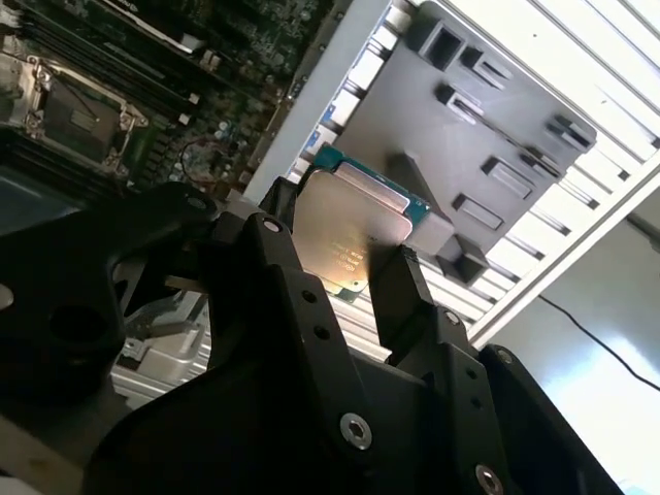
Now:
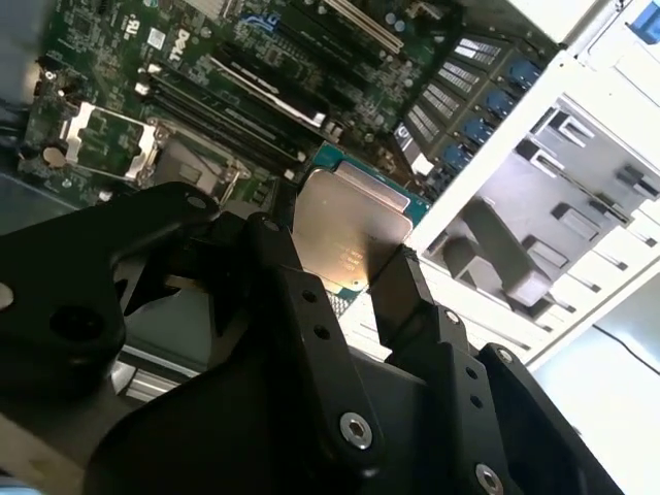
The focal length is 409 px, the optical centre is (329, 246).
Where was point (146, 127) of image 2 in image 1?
[25, 65]
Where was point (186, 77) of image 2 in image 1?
[62, 8]
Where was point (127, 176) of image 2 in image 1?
[11, 122]
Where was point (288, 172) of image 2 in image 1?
[182, 116]
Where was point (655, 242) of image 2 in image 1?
[597, 204]
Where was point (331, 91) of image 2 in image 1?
[224, 26]
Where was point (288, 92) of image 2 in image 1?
[150, 11]
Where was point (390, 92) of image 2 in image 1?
[287, 26]
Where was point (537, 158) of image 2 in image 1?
[454, 102]
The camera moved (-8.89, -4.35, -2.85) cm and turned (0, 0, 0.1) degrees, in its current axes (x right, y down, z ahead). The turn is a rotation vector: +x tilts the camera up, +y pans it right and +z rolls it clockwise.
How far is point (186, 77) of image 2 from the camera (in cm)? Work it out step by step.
Same point in image 1: (62, 8)
Lens distortion: small
Without the rotation = (62, 8) rotated by (0, 0, -0.1) degrees = (62, 8)
Parallax in x = 62 − 186 = -124 px
Pixels from centre = 62 − 329 = -267 px
Depth = (focal length × move right − pixels from centre × move ahead) / parallax = (409 × (-8.89) − (-267) × (-2.85)) / (-124) = (-3636.01 − 760.95) / (-124) = -4396.96 / (-124) = 35.5 cm
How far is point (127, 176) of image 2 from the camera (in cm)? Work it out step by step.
Same point in image 1: (11, 122)
Lens distortion: small
Without the rotation = (11, 122) rotated by (0, 0, -0.1) degrees = (11, 123)
Parallax in x = 11 − 127 = -116 px
Pixels from centre = 11 − 329 = -318 px
Depth = (focal length × move right − pixels from centre × move ahead) / parallax = (409 × (-8.89) − (-318) × (-2.85)) / (-116) = (-3636.01 − 906.3) / (-116) = -4542.31 / (-116) = 39.2 cm
